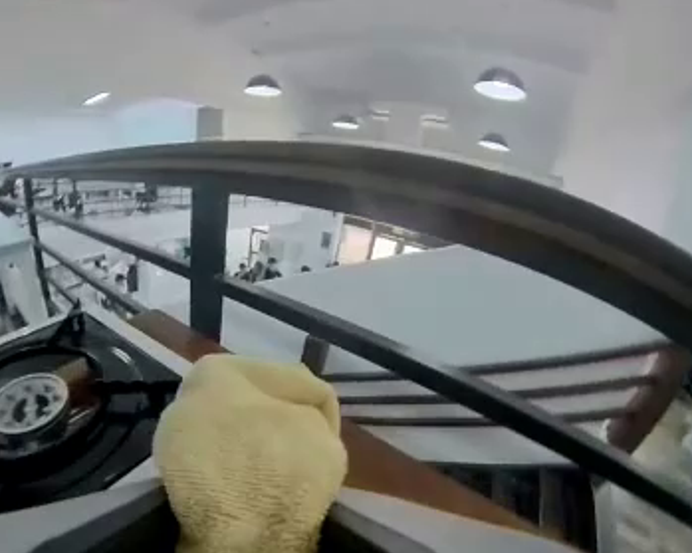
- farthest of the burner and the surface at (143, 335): The surface at (143, 335)
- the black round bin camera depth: Can't see any black round bin
